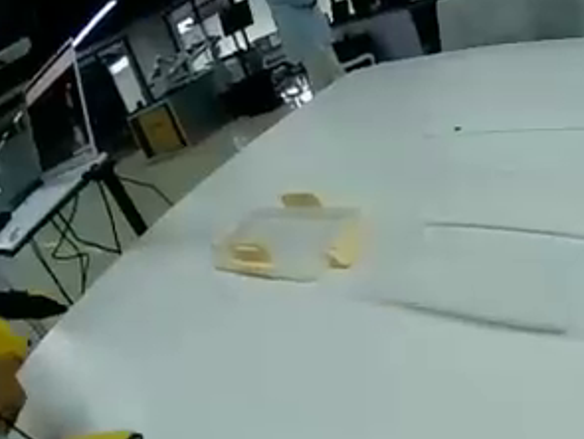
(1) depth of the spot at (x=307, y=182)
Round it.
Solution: Close to 0.60 meters.
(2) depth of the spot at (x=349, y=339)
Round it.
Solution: Close to 0.31 meters.
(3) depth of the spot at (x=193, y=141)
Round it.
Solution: Close to 4.77 meters.
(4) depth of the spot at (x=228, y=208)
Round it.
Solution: Close to 0.64 meters.
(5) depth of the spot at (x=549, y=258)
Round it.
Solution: Close to 0.28 meters.
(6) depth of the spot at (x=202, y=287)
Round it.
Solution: Close to 0.47 meters.
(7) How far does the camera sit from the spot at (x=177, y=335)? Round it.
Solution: Depth: 0.41 meters.
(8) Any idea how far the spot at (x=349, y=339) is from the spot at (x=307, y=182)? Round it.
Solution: Around 0.33 meters, point to point.
